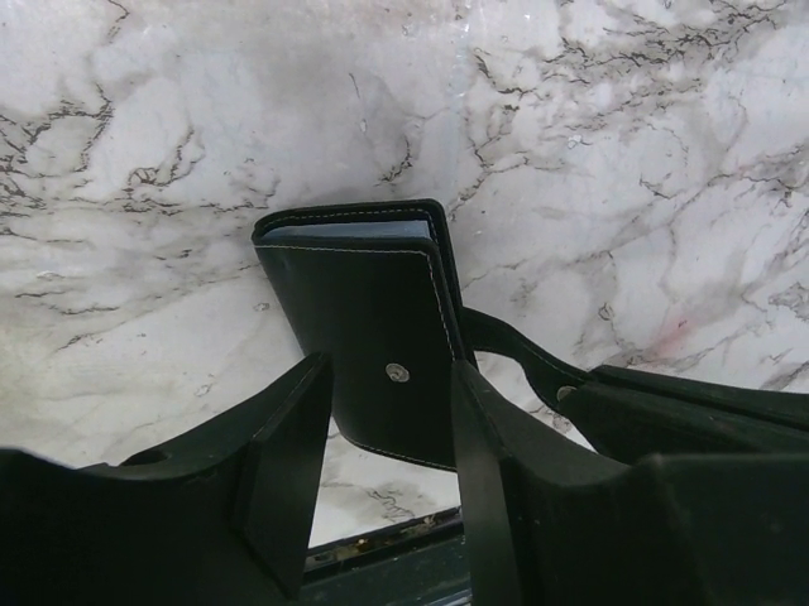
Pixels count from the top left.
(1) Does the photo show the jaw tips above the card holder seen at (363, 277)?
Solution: no
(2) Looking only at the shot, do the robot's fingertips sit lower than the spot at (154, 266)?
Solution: yes
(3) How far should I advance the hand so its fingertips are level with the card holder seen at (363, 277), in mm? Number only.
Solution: 28
